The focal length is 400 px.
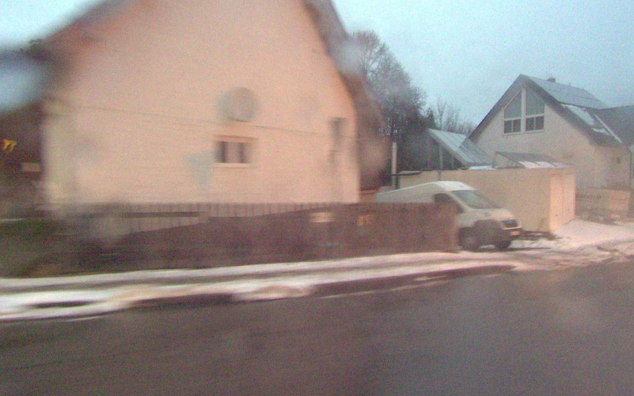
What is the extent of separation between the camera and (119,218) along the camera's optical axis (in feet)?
24.8

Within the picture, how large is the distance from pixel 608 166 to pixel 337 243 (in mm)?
32402

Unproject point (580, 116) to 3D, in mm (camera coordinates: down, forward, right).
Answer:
(-5783, 30642, 19326)

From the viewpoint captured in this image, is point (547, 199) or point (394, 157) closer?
point (547, 199)

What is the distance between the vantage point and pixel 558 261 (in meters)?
10.5

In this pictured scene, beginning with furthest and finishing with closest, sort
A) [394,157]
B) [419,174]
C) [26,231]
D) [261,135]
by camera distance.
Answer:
[394,157], [419,174], [261,135], [26,231]

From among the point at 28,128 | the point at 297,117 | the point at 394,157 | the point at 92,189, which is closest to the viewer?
the point at 92,189

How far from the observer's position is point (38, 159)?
25.5ft

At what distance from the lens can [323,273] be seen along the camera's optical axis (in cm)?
767

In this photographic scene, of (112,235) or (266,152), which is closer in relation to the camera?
(112,235)

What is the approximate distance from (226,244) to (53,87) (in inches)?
174

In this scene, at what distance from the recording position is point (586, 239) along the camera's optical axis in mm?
14435

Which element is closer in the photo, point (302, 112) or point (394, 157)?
point (302, 112)

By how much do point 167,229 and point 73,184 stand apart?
185cm

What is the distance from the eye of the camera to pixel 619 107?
3322 centimetres

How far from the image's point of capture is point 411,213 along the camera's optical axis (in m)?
9.94

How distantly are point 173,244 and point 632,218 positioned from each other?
22201 millimetres

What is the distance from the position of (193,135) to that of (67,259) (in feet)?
11.8

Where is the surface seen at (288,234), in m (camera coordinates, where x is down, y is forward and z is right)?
(0.74, 8.27, -0.59)

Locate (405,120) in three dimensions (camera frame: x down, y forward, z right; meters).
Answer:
(-4.03, 22.06, 4.78)

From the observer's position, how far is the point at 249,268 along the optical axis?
767 centimetres

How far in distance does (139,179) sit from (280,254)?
3248 mm

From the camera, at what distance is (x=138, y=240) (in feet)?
23.6
